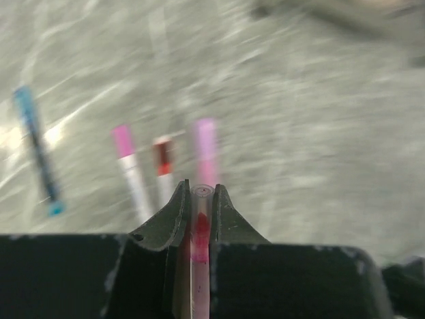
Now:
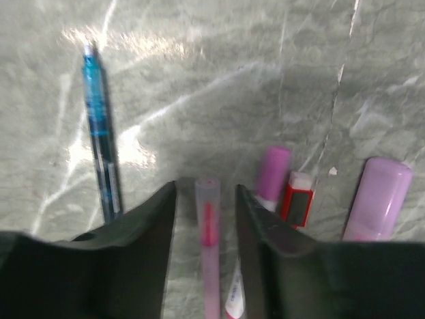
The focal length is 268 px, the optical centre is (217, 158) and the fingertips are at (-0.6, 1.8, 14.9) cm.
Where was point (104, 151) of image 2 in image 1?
[37, 144]
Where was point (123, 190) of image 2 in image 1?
[55, 168]
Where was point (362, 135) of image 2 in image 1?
[188, 110]
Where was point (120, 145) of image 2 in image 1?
[47, 138]
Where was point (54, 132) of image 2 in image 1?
out of view
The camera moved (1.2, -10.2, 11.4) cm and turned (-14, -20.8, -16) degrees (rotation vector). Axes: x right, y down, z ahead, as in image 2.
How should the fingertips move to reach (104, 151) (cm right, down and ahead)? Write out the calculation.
In image 1: (37, 144)
Lens distortion: small
With the camera's turn undone = (37, 144) rotated by (14, 20.8, 16) degrees = (166, 51)
Parallax in y = 51 - 151 = -100 px
Pixels from centre = 51 - 158 = -107 px
Depth = (focal length * move down - pixels from centre * move ahead) / parallax = (268 * (-10.2) - (-107) * 11.4) / (-100) = (-2733.6 - (-1219.8)) / (-100) = -1513.8 / (-100) = 15.1 cm
Right of the camera = (x - centre x) * depth / focal length = (104 - 217) * 15.1 / 268 = -6.4 cm
Down from the camera = (y - centre y) * depth / focal length = (151 - 158) * 15.1 / 268 = -0.4 cm
From the fingertips = (right, down, depth) - fingertips = (-6.4, -0.4, 15.1) - (-0.6, 1.8, 14.9) = (-5.8, -2.2, 0.2) cm
Between the fingers? no
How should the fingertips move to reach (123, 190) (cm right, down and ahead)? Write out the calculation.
In image 1: (55, 168)
Lens distortion: small
With the camera's turn undone = (55, 168) rotated by (14, 20.8, 16) degrees = (176, 76)
Parallax in y = 76 - 190 = -114 px
Pixels from centre = 76 - 158 = -82 px
Depth = (focal length * move down - pixels from centre * move ahead) / parallax = (268 * (-10.2) - (-82) * 11.4) / (-114) = (-2733.6 - (-934.8)) / (-114) = -1798.8 / (-114) = 15.8 cm
Right of the camera = (x - centre x) * depth / focal length = (123 - 217) * 15.8 / 268 = -5.5 cm
Down from the camera = (y - centre y) * depth / focal length = (190 - 158) * 15.8 / 268 = 1.9 cm
From the fingertips = (right, down, depth) - fingertips = (-5.5, 1.9, 15.8) - (-0.6, 1.8, 14.9) = (-4.9, 0.1, 0.9) cm
Between the fingers? maybe
